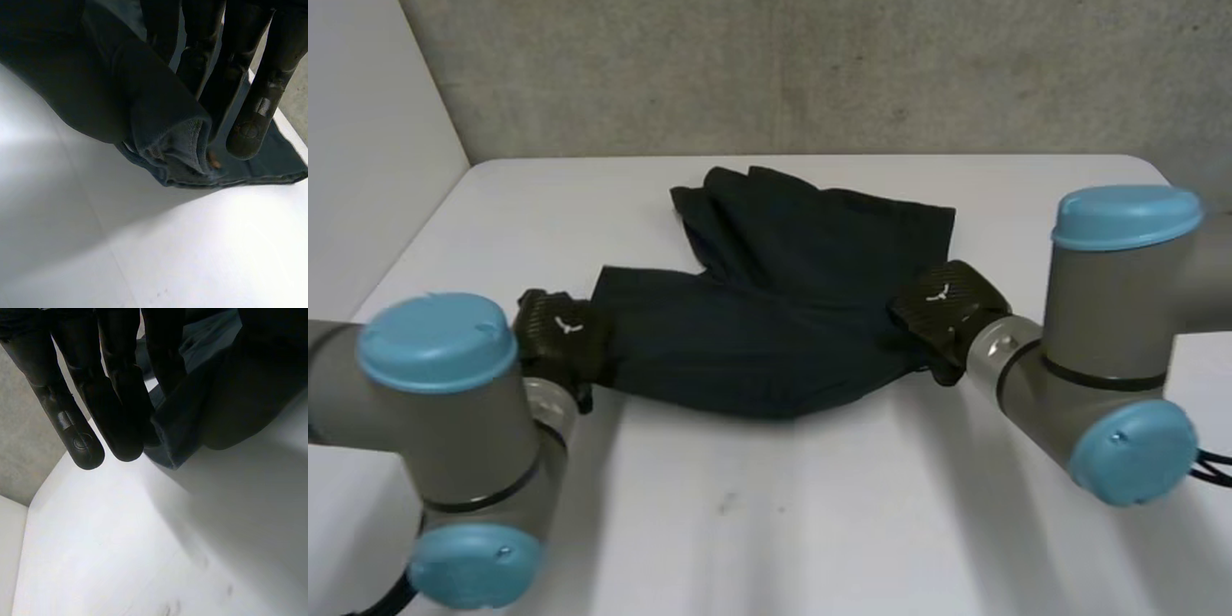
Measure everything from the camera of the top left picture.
camera-to-point (303, 248) distance (inches):
11.9
sensor-to-point (194, 223) distance (inches):
8.5
camera-to-point (223, 233) distance (inches):
9.1
front-most of point (305, 203), point (28, 167):
point (28, 167)
